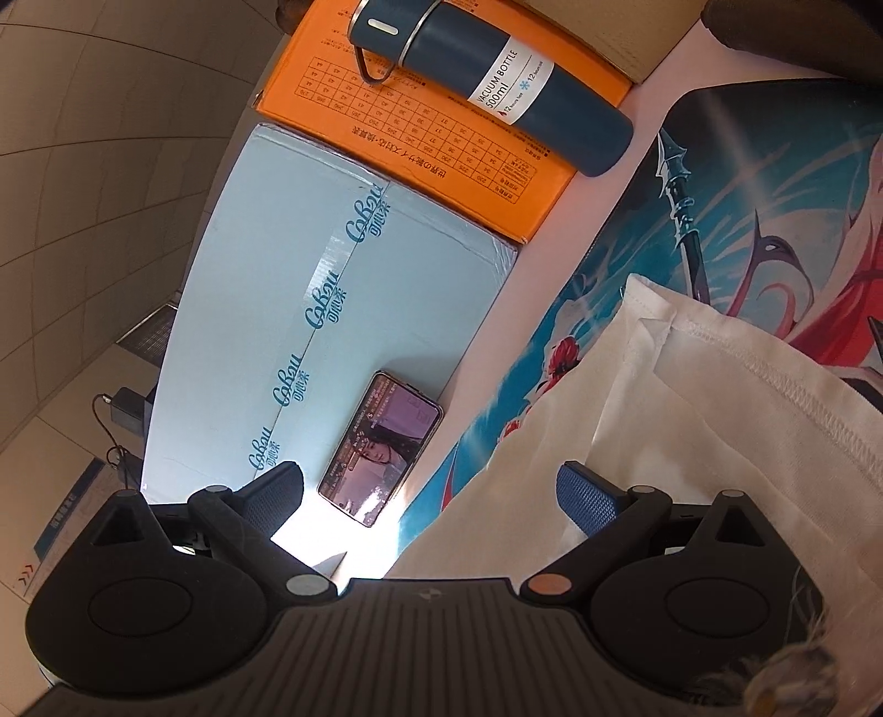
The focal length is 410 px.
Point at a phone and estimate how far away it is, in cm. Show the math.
Location: (393, 422)
Edge pixels: (345, 432), (410, 469)
Apparent span = sqrt((410 - 345)^2 + (469 - 432)^2) = 75 px
Real span ≈ 7.5 cm
Depth = focal length * real span / apparent span = 410 * 7.5 / 75 = 41.0 cm
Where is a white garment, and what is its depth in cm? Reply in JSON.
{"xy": [688, 401], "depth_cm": 12.7}
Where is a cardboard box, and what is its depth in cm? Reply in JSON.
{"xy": [329, 274], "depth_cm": 36.0}
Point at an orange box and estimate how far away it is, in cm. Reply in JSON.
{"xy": [409, 128], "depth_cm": 31.4}
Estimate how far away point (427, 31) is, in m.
0.214
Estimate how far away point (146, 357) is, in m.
3.103
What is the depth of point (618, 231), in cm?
22.6
